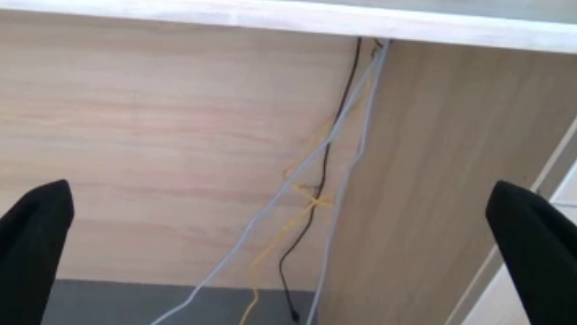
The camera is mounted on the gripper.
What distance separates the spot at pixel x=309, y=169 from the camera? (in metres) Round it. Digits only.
1.07
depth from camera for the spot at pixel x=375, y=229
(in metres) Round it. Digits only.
0.88
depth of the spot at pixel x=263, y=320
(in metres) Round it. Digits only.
1.24
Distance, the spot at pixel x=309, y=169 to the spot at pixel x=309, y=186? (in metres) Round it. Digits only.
0.05
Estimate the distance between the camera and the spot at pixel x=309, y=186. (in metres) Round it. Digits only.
1.10
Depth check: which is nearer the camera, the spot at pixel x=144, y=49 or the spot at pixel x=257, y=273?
spot at pixel x=144, y=49
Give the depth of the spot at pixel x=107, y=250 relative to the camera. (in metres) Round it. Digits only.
1.21
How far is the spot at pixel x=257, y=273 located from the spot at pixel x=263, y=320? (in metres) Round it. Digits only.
0.11
